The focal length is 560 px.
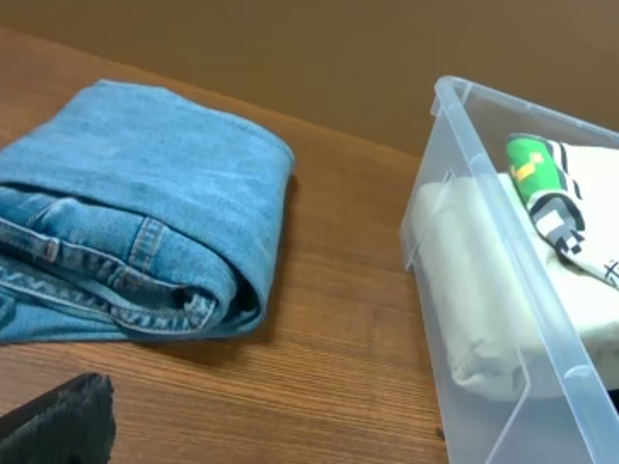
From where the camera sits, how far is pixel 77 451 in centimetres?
9.2

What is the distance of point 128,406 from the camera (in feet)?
0.923

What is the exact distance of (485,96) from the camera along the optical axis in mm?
424

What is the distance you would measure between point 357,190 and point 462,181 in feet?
0.612

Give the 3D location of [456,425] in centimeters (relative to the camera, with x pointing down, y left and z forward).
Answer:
(10.6, -8.1, 29.9)

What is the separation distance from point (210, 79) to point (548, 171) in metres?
0.365

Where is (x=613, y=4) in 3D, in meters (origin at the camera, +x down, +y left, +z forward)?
(-0.226, -0.301, 0.502)

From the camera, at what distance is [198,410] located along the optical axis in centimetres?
28.9

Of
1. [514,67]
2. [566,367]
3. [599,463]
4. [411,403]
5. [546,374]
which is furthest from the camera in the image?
[514,67]

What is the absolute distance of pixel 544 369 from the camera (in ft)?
0.695

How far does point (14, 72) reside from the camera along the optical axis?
51.0 centimetres

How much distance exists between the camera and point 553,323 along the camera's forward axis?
0.679 ft

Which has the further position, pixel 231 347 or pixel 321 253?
pixel 321 253

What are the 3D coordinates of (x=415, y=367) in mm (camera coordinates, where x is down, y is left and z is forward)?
(86, -68, 350)

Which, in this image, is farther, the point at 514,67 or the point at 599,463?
the point at 514,67

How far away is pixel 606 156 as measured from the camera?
1.380 feet

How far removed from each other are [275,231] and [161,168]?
0.275 feet

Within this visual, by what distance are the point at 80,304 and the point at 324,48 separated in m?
0.363

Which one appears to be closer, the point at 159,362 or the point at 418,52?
the point at 159,362

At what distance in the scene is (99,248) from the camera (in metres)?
0.299

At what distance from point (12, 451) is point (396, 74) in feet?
1.778

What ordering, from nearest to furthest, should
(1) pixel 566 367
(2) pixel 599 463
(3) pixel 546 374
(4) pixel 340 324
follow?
1. (2) pixel 599 463
2. (1) pixel 566 367
3. (3) pixel 546 374
4. (4) pixel 340 324

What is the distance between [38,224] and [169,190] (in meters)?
0.072
